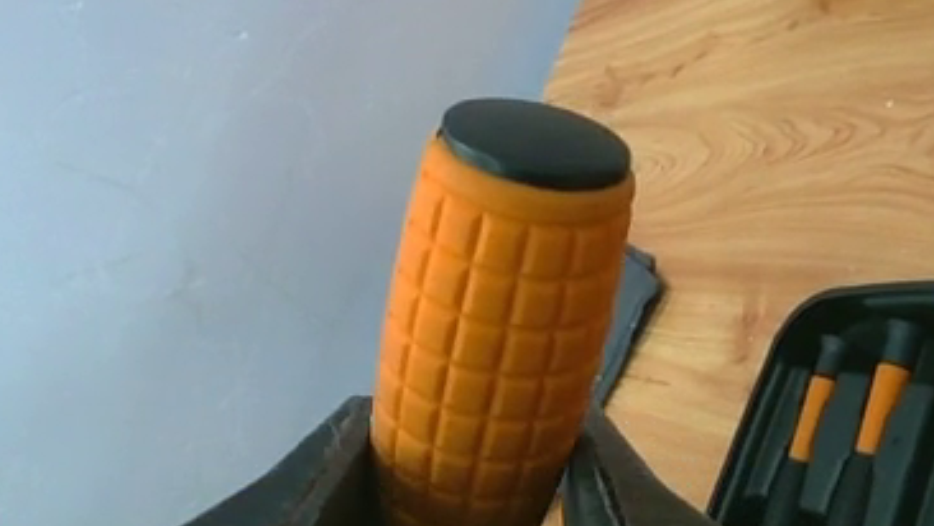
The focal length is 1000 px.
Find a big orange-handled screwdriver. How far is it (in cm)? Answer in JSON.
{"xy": [504, 292], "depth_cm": 11.0}
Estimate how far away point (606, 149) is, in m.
0.113
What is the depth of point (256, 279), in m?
0.727
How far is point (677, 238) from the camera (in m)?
0.530
